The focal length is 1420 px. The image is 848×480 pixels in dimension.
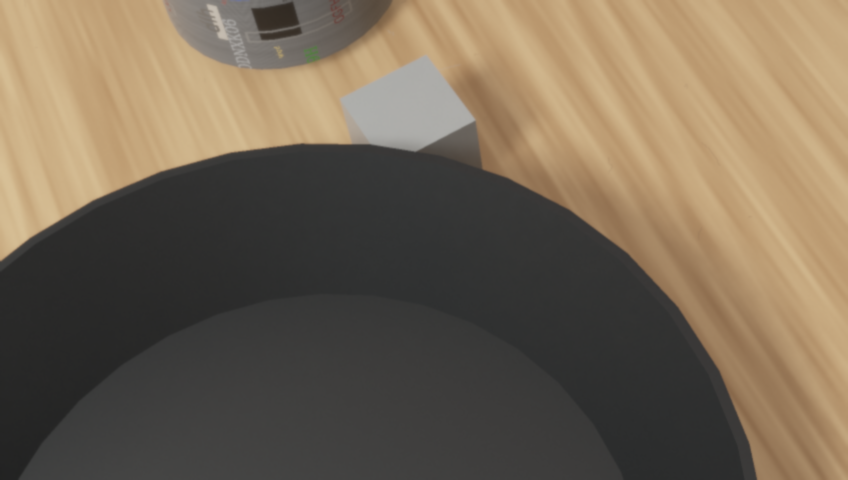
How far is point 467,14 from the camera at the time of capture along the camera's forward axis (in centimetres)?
49.2

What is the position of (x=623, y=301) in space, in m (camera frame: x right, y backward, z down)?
(0.054, -0.382, 0.017)

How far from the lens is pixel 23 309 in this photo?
408 mm

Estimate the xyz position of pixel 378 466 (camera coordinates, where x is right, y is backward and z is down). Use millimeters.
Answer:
(-13, -401, 64)

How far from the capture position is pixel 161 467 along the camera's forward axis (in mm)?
409

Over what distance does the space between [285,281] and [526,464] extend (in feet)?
0.31

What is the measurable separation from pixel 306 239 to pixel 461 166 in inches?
2.17

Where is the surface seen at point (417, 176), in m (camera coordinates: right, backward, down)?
(-0.002, -0.408, -0.018)

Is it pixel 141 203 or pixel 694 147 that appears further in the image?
pixel 694 147

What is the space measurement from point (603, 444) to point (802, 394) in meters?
0.06

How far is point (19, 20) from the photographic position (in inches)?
20.31

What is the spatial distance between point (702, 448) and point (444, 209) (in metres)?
0.10

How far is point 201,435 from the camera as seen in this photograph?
0.41 m

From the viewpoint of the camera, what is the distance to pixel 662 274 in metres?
0.43

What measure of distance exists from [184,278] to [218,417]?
4.4 cm

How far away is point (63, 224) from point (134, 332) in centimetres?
4.1

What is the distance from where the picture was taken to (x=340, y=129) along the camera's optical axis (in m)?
0.47

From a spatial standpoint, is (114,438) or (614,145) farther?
(614,145)

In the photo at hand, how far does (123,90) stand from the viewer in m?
0.49

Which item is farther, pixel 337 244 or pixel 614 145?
pixel 614 145

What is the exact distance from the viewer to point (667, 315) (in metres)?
0.37
